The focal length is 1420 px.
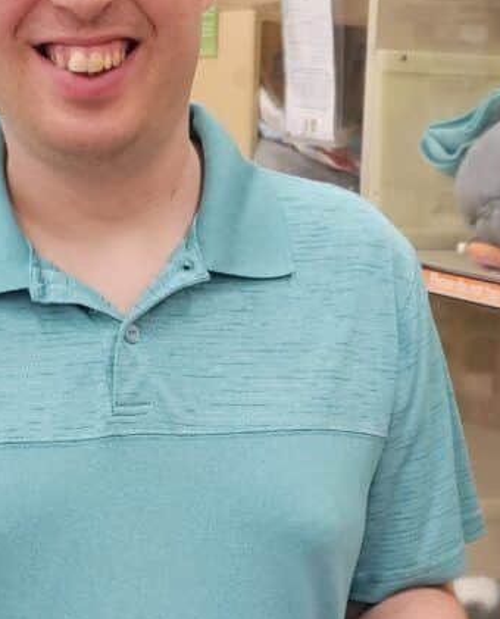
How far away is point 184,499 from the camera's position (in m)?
0.96

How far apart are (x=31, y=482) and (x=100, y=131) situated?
0.24 metres

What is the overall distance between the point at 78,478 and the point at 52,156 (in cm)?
23

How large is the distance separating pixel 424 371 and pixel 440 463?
0.25ft

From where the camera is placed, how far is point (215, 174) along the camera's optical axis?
3.60ft

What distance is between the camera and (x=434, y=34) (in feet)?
7.38

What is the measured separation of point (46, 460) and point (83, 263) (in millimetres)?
154

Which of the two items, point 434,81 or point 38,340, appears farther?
point 434,81

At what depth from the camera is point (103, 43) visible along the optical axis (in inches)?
38.2

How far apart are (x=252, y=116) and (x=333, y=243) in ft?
4.90

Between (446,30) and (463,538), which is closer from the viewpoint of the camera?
(463,538)

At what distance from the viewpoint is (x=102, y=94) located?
3.17ft

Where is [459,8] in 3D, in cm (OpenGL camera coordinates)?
(34, 48, -227)

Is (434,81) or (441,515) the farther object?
(434,81)

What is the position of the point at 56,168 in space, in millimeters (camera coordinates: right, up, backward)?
(-137, 100, -1011)

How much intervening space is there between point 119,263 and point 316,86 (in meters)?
1.44

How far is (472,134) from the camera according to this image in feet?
7.08

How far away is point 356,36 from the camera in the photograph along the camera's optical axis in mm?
2398

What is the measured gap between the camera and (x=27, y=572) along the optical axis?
3.11 ft

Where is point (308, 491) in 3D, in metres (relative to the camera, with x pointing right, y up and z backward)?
(0.04, -0.13, -0.99)

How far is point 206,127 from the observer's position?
115 centimetres
